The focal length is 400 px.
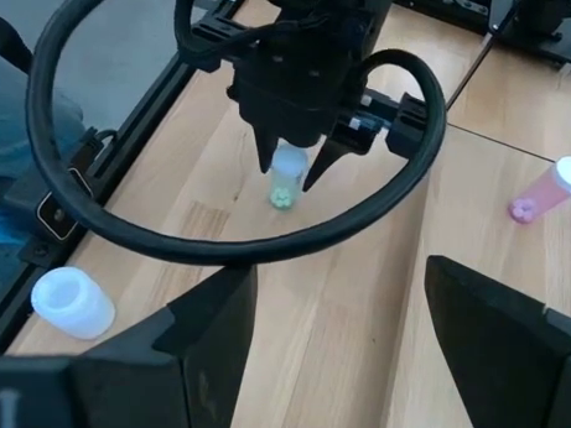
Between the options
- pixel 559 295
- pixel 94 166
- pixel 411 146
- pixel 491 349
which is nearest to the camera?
pixel 491 349

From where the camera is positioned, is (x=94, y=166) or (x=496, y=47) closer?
(x=94, y=166)

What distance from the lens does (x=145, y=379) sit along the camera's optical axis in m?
0.049

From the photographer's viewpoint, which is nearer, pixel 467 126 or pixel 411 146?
pixel 411 146

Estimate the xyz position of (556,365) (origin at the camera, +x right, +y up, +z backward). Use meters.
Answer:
(0.042, -0.023, -0.060)

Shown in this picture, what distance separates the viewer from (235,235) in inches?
13.24

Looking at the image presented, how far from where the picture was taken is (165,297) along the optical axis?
1.003 ft

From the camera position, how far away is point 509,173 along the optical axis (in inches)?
13.67

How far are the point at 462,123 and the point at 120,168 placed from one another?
35.2cm

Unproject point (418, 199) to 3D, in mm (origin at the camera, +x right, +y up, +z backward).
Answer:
(126, 13, -375)

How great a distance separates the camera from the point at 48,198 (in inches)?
10.82

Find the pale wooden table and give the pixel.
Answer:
[409,213]

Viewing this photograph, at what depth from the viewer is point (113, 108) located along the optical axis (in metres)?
1.327

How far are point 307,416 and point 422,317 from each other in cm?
10.5

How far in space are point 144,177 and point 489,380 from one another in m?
0.326

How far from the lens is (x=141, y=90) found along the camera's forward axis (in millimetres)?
1376

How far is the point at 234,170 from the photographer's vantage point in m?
0.368

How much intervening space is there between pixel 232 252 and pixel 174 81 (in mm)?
349
